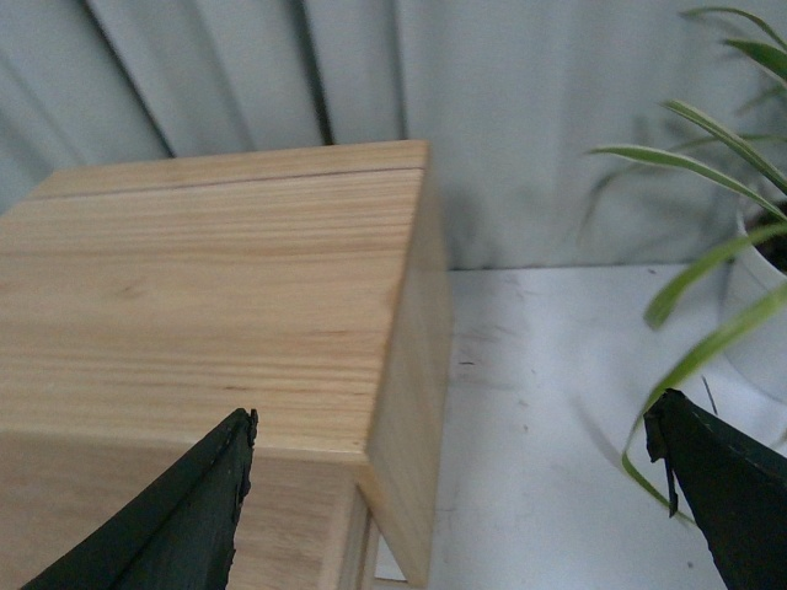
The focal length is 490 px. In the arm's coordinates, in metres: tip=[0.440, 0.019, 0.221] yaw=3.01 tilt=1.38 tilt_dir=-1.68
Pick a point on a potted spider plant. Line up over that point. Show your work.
Potted spider plant: pixel (753, 307)
Where the gripper would land: (458, 576)
Offset right in the image ≈ 0.206 m
Offset up in the image ≈ 0.178 m
Image right, in the arm's axes = (cos(yaw), sin(yaw)) = (cos(3.01), sin(3.01)) = (-0.991, 0.131)
Image up, in the arm's axes = (-sin(yaw), cos(yaw)) = (-0.131, -0.991)
Move = offset right · image right + offset up · image up = 0.206 · (-0.991, 0.131) + 0.178 · (-0.131, -0.991) = (-0.227, -0.149) m
Target = tip + move = (0.440, 0.019) + (-0.227, -0.149) = (0.213, -0.130) m
Distance to move = √((-0.227)² + (-0.149)²) = 0.272 m
Lined up to begin with (within 0.02 m)? 0.272 ≥ 0.02, so no
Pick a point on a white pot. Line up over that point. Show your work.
White pot: pixel (758, 355)
Where the gripper would land: (458, 576)
Offset right in the image ≈ 0.256 m
Offset up in the image ≈ 0.211 m
Image right, in the arm's axes = (cos(yaw), sin(yaw)) = (cos(3.01), sin(3.01)) = (-0.991, 0.131)
Image up, in the arm's axes = (-sin(yaw), cos(yaw)) = (-0.131, -0.991)
Move = offset right · image right + offset up · image up = 0.256 · (-0.991, 0.131) + 0.211 · (-0.131, -0.991) = (-0.281, -0.176) m
Target = tip + move = (0.440, 0.019) + (-0.281, -0.176) = (0.159, -0.157) m
Distance to move = √((-0.281)² + (-0.176)²) = 0.332 m
Lined up to begin with (within 0.02 m)? 0.332 ≥ 0.02, so no
